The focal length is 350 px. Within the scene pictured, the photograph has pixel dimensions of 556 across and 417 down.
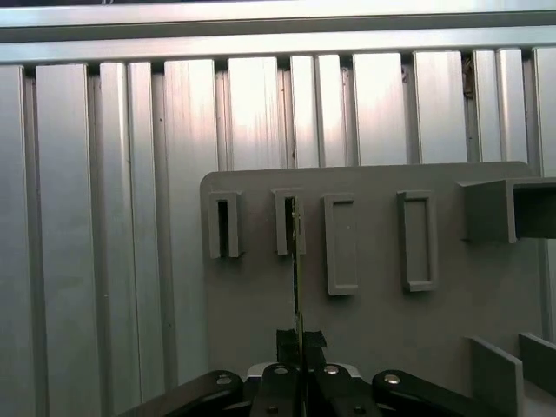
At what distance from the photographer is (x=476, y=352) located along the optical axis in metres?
0.205

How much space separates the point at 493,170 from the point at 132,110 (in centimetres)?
23.0

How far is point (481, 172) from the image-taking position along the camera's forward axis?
21.4 cm

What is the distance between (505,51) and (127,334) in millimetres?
301

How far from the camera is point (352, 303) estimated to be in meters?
0.209

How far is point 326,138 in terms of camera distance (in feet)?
0.713

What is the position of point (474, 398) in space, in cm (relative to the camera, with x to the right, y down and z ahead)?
(12.2, 11.3, 20.9)

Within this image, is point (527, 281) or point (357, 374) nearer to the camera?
point (357, 374)

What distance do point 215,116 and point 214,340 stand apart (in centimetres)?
13.8

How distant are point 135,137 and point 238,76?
0.246 feet

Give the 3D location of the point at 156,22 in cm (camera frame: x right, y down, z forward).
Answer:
(-7.6, -12.1, 21.5)

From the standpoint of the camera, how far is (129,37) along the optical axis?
0.216m

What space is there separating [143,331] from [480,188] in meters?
0.218

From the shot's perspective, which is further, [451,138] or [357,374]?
[451,138]

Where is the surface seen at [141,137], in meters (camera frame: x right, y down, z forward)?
(-0.085, -0.048, 0.216)

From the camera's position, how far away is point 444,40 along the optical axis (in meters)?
0.220

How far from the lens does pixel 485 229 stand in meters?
0.193

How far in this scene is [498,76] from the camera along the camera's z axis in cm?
22.2

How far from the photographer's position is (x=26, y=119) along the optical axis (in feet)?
0.710

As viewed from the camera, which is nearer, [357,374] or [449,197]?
[357,374]

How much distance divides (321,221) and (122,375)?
0.512ft
